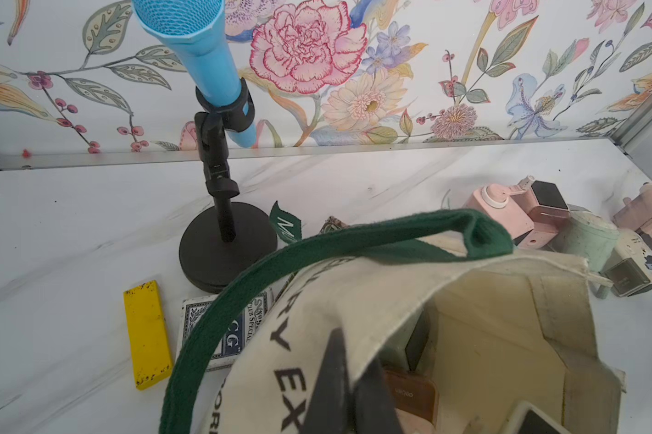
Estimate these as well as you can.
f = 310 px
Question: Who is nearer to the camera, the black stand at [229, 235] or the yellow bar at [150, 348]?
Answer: The yellow bar, it seems.

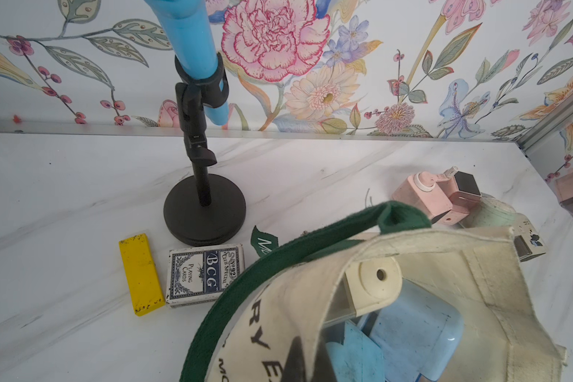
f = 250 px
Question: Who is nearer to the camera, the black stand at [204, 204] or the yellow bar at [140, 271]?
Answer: The yellow bar, it seems.

